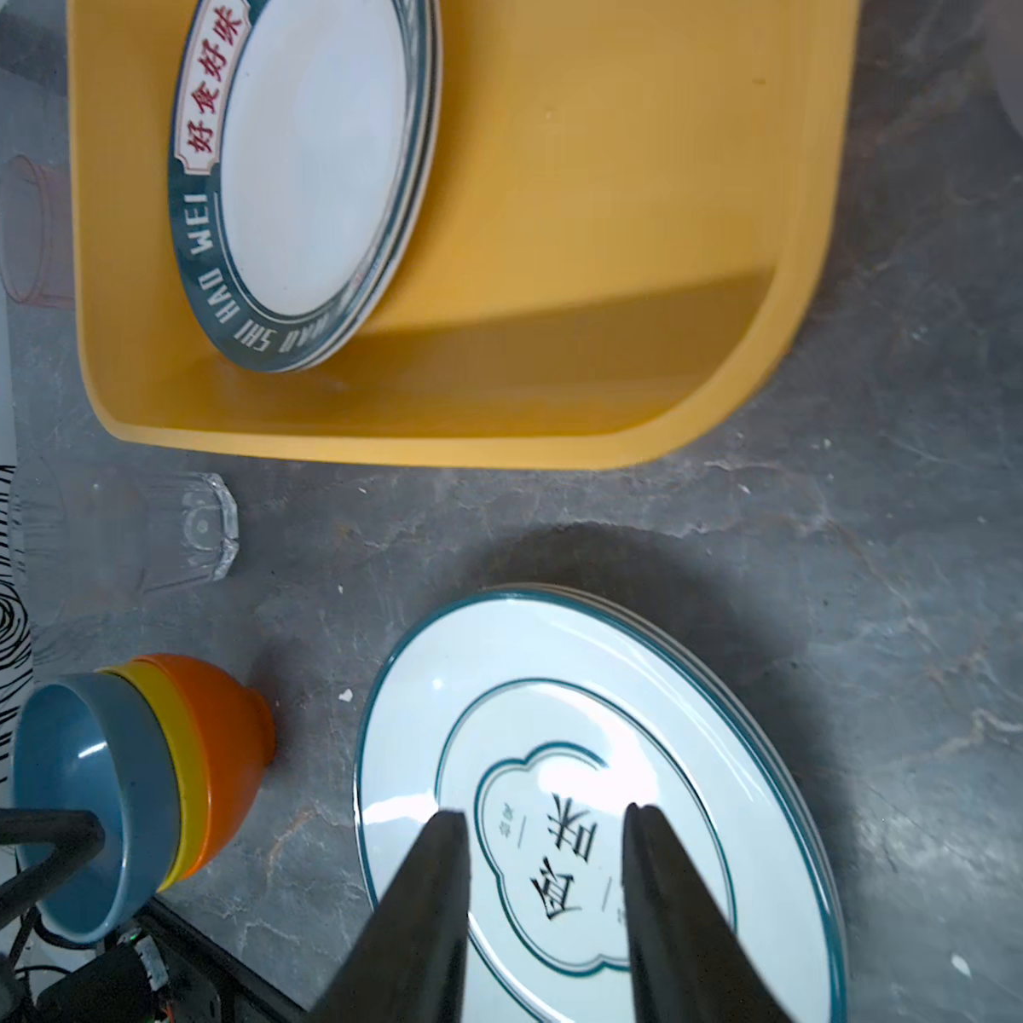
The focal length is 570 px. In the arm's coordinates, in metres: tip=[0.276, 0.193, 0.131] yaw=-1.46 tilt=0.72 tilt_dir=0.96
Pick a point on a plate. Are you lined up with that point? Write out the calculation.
Plate: pixel (546, 715)
Going straight down, the gripper lands at: (704, 681)
Error right in the picture ≈ -0.069 m
Error up in the picture ≈ -0.029 m
Picture right, in the arm's axes = (cos(yaw), sin(yaw)) = (cos(-1.46), sin(-1.46)) = (0.111, -0.994)
Picture up, in the arm's axes = (-sin(yaw), cos(yaw)) = (0.994, 0.111)
Move = error right · picture right + error up · picture up = -0.069 · (0.111, -0.994) + (-0.029) · (0.994, 0.111) = (-0.036, 0.065) m
Goal = tip + move = (0.276, 0.193) + (-0.036, 0.065) = (0.240, 0.258) m
Distance to move = √((-0.036)² + 0.065²) = 0.074 m
Lined up (within 0.02 m)? 0.074 ≥ 0.02, so no
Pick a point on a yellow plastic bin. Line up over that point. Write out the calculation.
Yellow plastic bin: pixel (592, 307)
Going straight down, the gripper lands at: (704, 681)
Error right in the picture ≈ -0.048 m
Error up in the picture ≈ 0.118 m
Picture right, in the arm's axes = (cos(yaw), sin(yaw)) = (cos(-1.46), sin(-1.46)) = (0.111, -0.994)
Picture up, in the arm's axes = (-sin(yaw), cos(yaw)) = (0.994, 0.111)
Move = error right · picture right + error up · picture up = -0.048 · (0.111, -0.994) + 0.118 · (0.994, 0.111) = (0.112, 0.061) m
Goal = tip + move = (0.276, 0.193) + (0.112, 0.061) = (0.388, 0.254) m
Distance to move = √(0.112² + 0.061²) = 0.128 m
Lined up before the move (within 0.02 m)? 0.128 ≥ 0.02, so no
